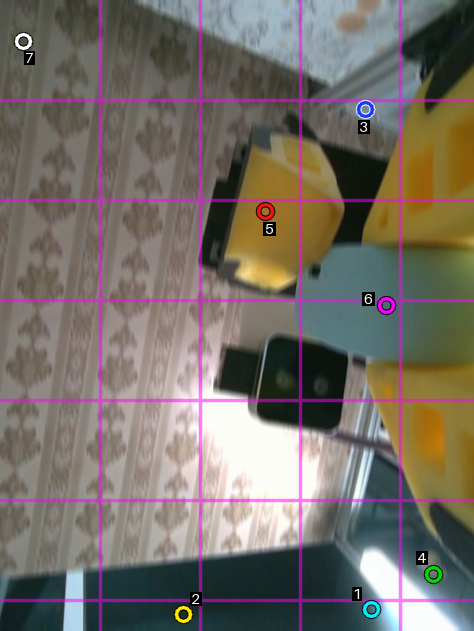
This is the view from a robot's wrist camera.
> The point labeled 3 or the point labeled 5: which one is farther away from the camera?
The point labeled 3
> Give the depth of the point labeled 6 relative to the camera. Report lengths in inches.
Roughly 3.1 in
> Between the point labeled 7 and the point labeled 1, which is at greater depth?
The point labeled 1
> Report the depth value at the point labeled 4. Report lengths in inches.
Roughly 112.1 in
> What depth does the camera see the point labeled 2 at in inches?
Roughly 107.5 in
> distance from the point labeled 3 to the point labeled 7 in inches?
Roughly 22.8 in
